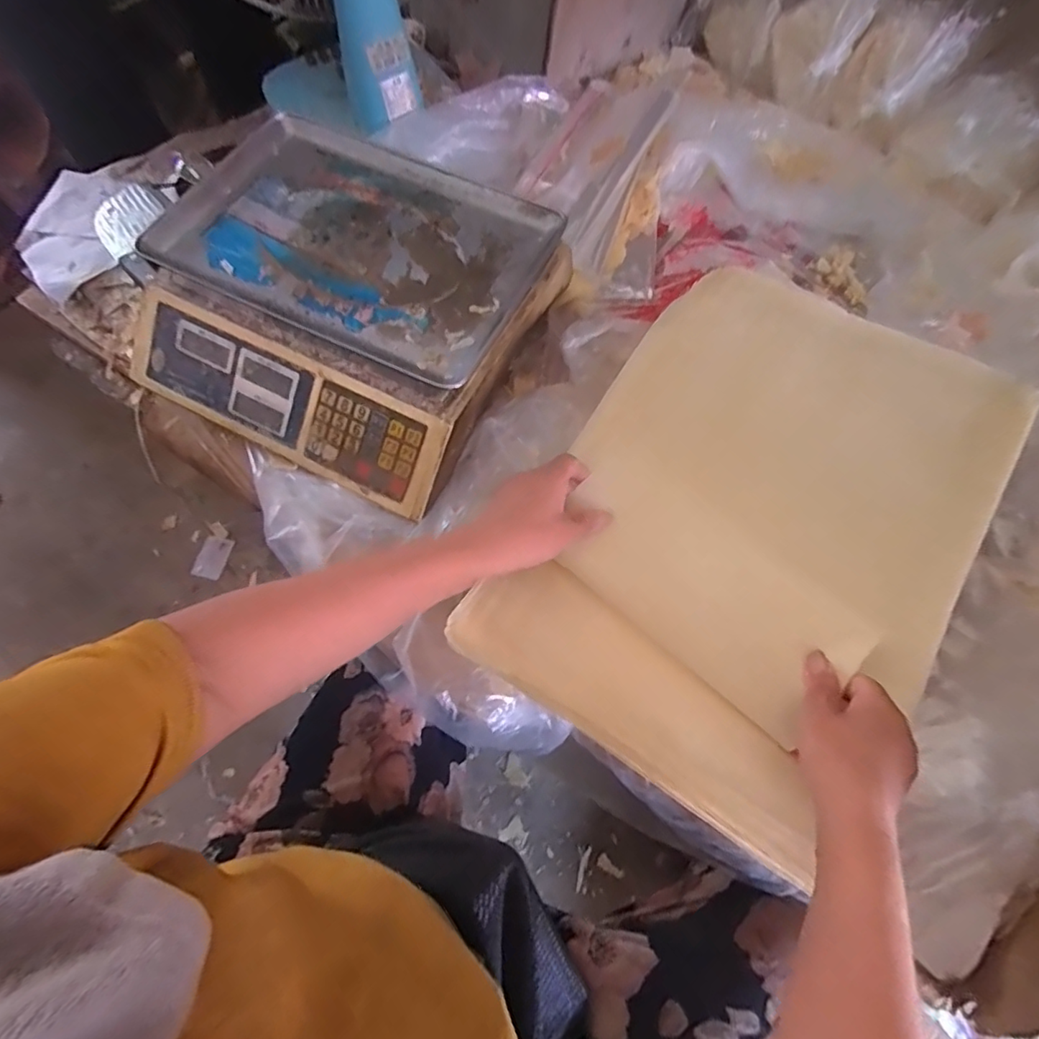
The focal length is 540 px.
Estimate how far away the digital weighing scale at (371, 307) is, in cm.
53.6
